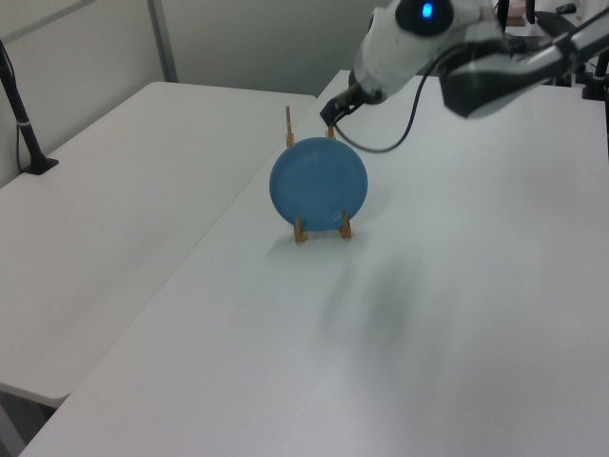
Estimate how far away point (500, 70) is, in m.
0.753
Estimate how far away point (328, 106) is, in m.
0.948
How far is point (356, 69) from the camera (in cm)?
86.5
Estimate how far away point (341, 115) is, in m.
0.982
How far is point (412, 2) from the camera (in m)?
0.712
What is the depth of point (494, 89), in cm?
75.1
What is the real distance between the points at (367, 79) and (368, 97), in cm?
5.9
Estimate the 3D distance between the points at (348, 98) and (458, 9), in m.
0.256
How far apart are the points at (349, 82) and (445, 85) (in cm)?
18.1
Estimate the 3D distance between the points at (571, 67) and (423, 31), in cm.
21.6
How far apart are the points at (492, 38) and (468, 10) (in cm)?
4.9
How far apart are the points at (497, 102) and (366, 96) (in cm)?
21.2
